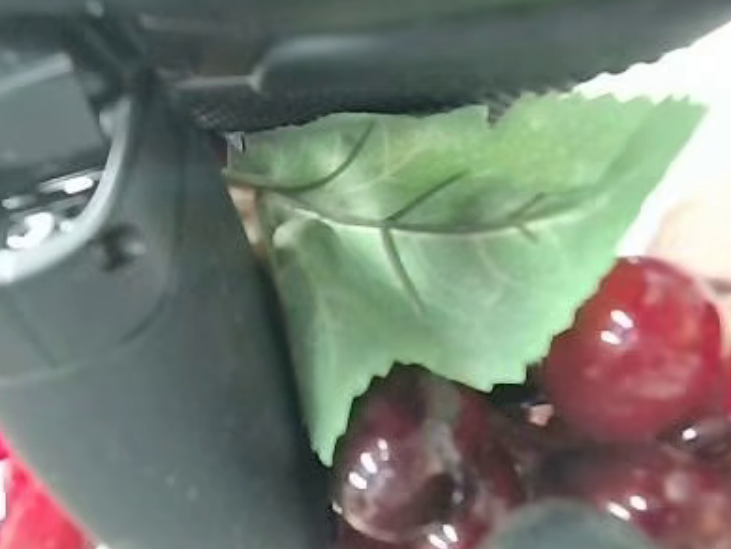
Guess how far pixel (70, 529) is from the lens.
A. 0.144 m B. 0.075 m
B
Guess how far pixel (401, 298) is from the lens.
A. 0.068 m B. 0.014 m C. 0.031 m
A
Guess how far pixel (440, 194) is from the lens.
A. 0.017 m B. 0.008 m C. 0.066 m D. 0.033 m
C
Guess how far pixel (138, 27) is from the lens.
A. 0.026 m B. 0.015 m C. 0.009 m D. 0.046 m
D
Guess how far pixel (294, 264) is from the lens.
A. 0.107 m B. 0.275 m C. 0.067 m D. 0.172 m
C
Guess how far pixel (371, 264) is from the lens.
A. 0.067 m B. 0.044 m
A
